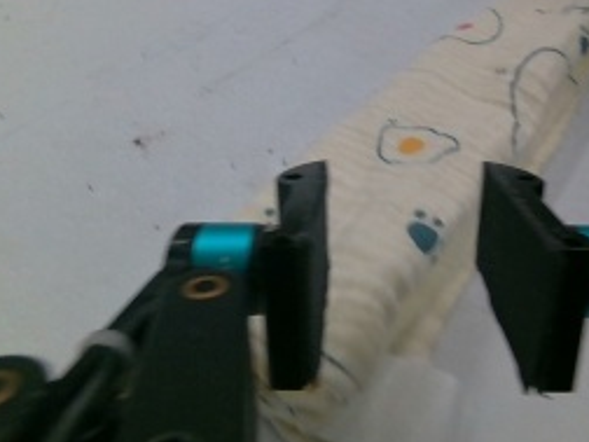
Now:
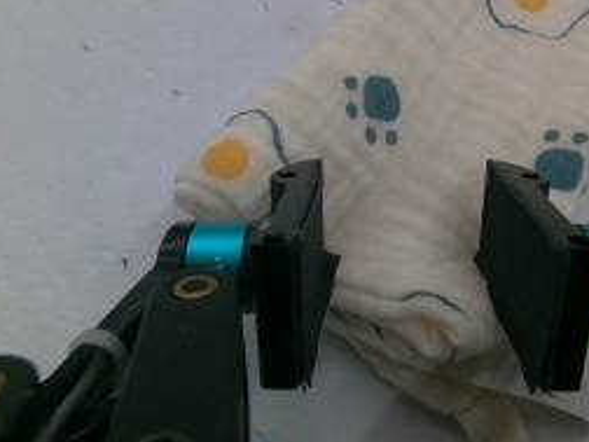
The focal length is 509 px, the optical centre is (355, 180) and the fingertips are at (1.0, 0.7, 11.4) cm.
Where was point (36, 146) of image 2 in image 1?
[41, 263]
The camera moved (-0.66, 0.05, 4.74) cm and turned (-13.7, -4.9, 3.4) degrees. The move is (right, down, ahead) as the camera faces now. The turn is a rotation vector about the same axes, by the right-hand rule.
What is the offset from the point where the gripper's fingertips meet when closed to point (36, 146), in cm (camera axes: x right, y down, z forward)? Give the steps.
In image 1: (41, 263)
Lens distortion: small
With the camera's turn undone = (41, 263) rotated by (13.7, 4.9, -3.4) degrees = (104, 156)
Shift in x = 104 - 36 = 68 px
Pixels from centre = 104 - 355 = -251 px
Depth = (focal length × move right - pixels from centre × move ahead) / shift = (509 × (-0.66) - (-251) × 4.74) / 68 = (-335.94 - (-1189.74)) / 68 = 853.8 / 68 = 12.6 cm
Right of the camera = (x - centre x) × depth / focal length = (36 - 355) × 12.6 / 509 = -7.9 cm
Down from the camera = (y - centre y) × depth / focal length = (146 - 180) × 12.6 / 509 = -0.8 cm
Offset = (right, down, depth) - fingertips = (-7.9, -0.8, 12.6) - (1.0, 0.7, 11.4) = (-8.9, -1.5, 1.2) cm
Would the fingertips close on that exact spot? no
